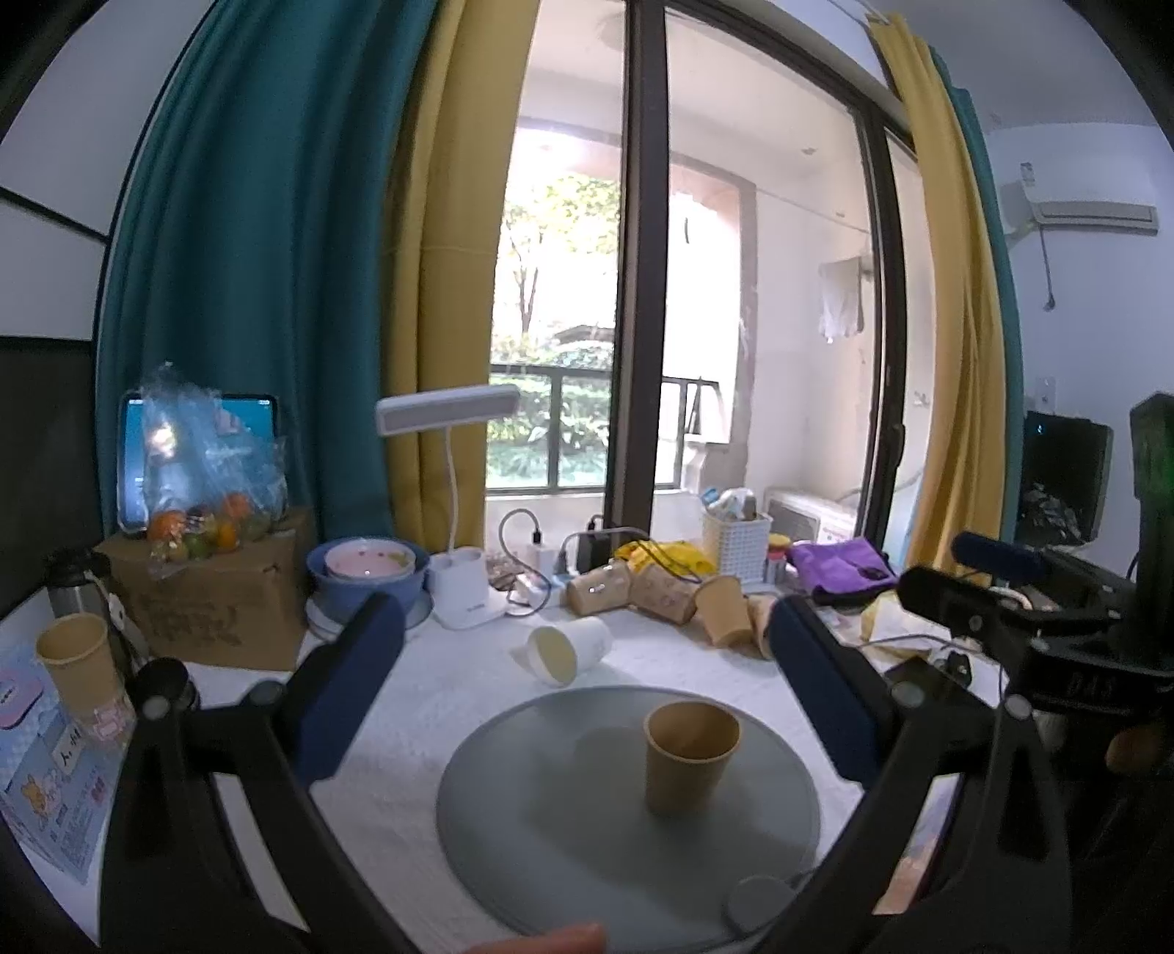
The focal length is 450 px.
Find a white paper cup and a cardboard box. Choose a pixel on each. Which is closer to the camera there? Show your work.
White paper cup: pixel (564, 650), depth ≈ 44.8 cm
Cardboard box: pixel (230, 607), depth ≈ 34.5 cm
Depths: 34.5 < 44.8
Answer: cardboard box
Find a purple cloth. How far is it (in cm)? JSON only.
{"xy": [850, 568], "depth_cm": 67.2}
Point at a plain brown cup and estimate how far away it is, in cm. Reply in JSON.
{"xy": [695, 740], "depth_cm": 31.0}
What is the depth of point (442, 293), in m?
0.51
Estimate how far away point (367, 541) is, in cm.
57.7
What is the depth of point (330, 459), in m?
0.55
